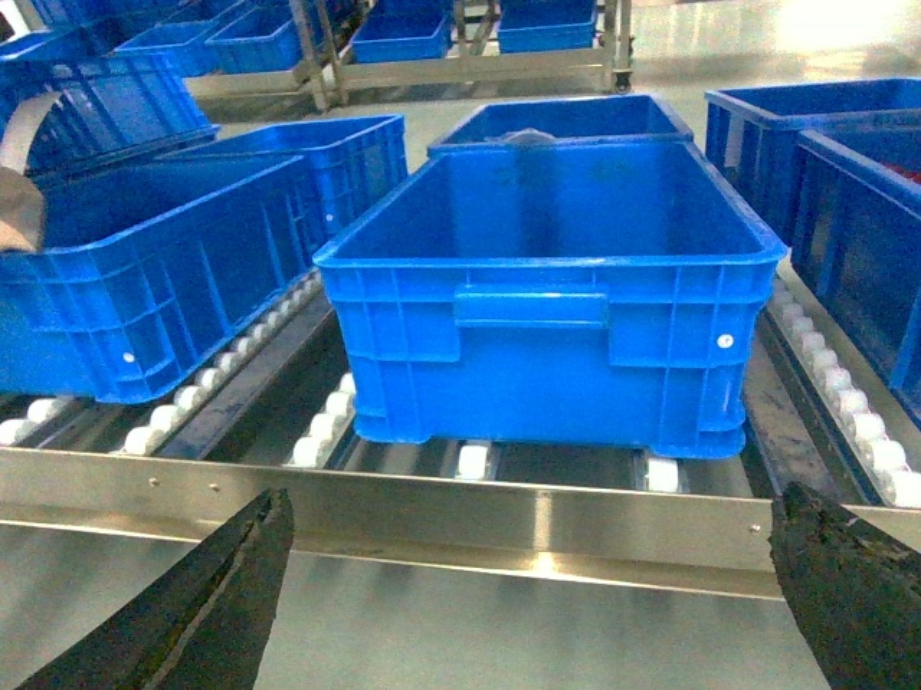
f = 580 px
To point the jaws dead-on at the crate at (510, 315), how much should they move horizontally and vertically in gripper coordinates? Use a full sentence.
In the end effector's frame, pointing the fingers straight at the crate at (510, 315) calls for a shift of 11 mm to the right and 101 mm down.

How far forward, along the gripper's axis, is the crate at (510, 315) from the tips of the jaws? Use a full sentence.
The forward offset of the crate at (510, 315) from the gripper's fingertips along the gripper's axis is 274 mm.

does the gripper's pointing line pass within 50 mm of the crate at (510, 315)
No.

